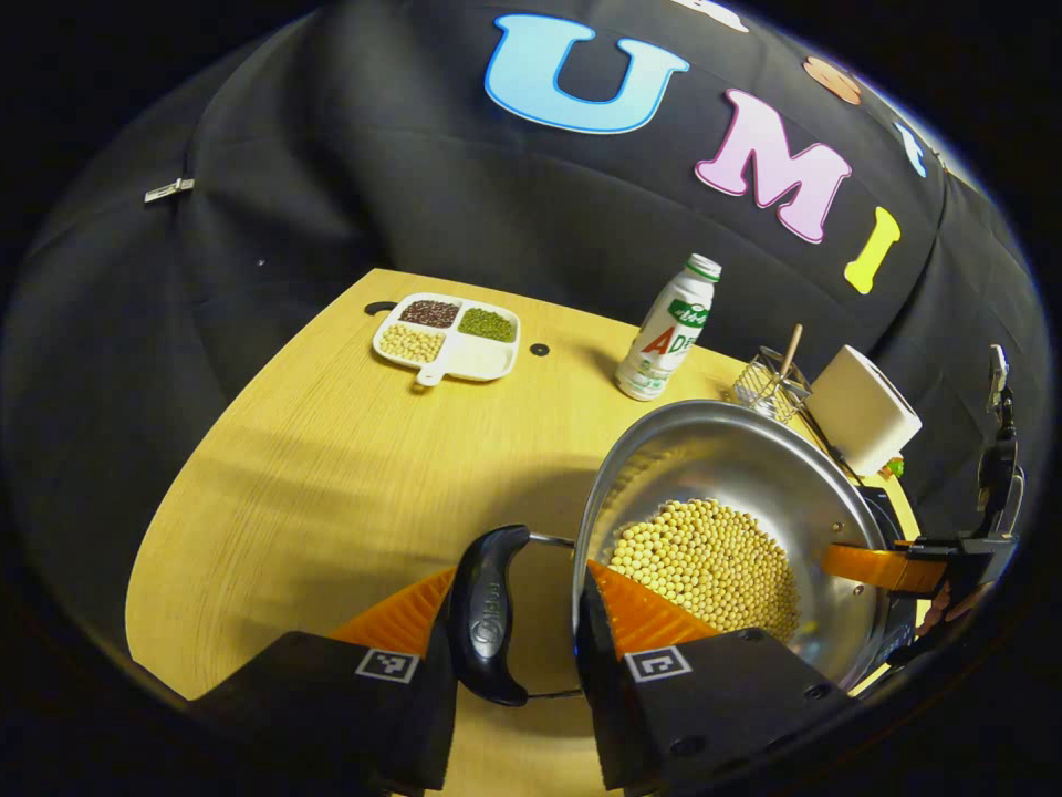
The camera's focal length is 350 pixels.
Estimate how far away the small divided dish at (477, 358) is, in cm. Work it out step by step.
Real size ≈ 16.2 cm
Opposite edges: (377, 330), (517, 354)
Apparent size = √((517 - 377)² + (354 - 330)²) = 142 px
Depth = focal length × real size / apparent size = 350 × 16.2 / 142 = 39.9 cm
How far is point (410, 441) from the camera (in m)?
0.288
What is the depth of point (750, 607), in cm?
17.0
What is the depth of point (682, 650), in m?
0.061
